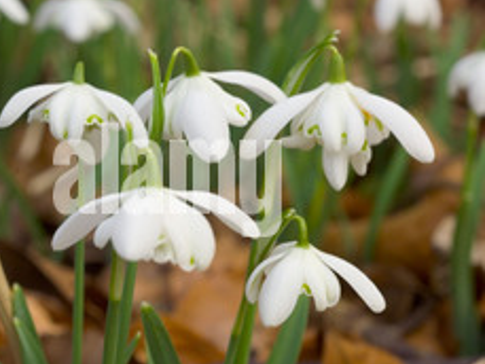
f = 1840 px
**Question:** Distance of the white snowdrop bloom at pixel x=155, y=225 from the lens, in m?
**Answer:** The depth is 0.32 m.

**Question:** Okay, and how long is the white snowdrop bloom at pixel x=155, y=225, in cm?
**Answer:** Approximately 4 cm.

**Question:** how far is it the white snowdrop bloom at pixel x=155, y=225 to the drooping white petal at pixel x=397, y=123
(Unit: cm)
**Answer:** ~6 cm

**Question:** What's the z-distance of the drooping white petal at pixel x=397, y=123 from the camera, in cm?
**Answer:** About 35 cm from the camera.

